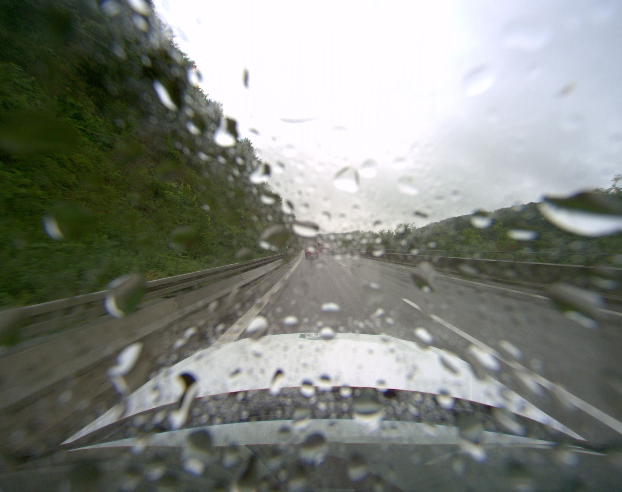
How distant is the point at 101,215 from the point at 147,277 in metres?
3.63

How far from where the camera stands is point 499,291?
7602 mm

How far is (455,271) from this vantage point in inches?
497

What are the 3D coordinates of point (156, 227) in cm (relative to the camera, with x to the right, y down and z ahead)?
(-721, -78, 1054)

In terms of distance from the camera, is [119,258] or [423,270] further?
[423,270]

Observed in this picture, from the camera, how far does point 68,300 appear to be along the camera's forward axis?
406cm

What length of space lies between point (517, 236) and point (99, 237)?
36.9 m

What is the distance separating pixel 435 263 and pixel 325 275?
27.4ft

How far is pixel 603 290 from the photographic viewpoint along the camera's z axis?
6564mm

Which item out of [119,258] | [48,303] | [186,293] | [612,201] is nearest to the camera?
[48,303]

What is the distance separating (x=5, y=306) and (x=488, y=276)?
13.9 meters

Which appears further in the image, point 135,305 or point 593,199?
point 593,199

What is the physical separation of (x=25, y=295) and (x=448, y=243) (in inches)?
1184

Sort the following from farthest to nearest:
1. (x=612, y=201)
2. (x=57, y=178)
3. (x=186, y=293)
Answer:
(x=612, y=201) → (x=57, y=178) → (x=186, y=293)

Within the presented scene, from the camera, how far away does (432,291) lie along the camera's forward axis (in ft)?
25.4

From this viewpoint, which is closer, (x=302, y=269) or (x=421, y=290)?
(x=421, y=290)

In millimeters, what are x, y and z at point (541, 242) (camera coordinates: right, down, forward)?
(19527, -189, 20105)

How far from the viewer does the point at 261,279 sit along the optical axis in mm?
10681

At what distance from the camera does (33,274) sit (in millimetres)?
3780

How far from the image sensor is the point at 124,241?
748cm

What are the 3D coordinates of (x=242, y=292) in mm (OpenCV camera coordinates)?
(-2368, 1547, 7597)

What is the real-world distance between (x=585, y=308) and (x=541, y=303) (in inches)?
31.8

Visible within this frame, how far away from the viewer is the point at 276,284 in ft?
30.8
